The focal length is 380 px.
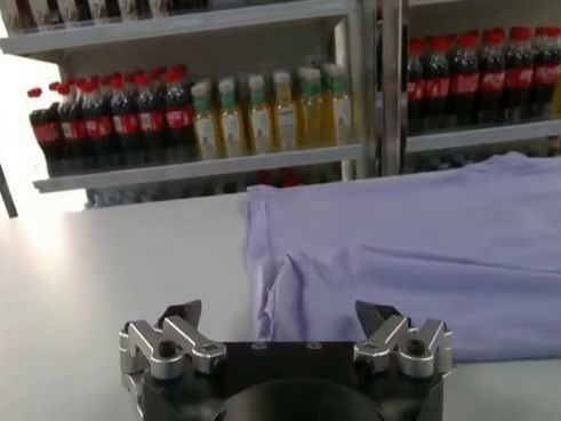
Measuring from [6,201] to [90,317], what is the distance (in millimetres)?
846

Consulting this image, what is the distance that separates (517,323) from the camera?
23.7 centimetres

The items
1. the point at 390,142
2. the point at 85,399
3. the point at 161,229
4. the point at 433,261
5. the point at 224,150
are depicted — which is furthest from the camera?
the point at 224,150

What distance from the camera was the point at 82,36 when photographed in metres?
0.891

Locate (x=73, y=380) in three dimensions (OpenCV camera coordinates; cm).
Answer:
(-12.3, 10.1, 21.4)

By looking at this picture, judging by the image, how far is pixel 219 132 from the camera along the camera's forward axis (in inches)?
39.42

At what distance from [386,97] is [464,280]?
691mm

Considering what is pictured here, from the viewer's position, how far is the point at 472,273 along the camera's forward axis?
0.934 feet

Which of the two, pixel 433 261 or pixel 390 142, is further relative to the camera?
pixel 390 142

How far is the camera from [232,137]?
0.998 m

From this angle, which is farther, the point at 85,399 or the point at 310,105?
the point at 310,105

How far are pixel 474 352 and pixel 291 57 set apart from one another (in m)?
1.209

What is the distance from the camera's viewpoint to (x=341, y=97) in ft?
3.250

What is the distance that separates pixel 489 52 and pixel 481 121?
0.173 m

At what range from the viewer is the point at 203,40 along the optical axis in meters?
1.212

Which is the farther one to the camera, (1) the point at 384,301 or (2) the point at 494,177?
(2) the point at 494,177

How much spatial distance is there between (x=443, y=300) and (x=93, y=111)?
37.64 inches

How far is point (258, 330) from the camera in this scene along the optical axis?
0.252 m

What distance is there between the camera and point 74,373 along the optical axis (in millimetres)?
220

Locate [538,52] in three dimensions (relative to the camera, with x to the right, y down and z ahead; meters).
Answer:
(0.655, -0.402, 1.003)

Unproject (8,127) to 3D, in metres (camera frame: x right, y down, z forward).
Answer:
(-1.113, -0.339, 1.466)

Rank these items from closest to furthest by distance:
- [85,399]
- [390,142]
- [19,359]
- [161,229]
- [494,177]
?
[85,399] → [19,359] → [161,229] → [494,177] → [390,142]

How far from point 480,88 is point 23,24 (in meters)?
1.176
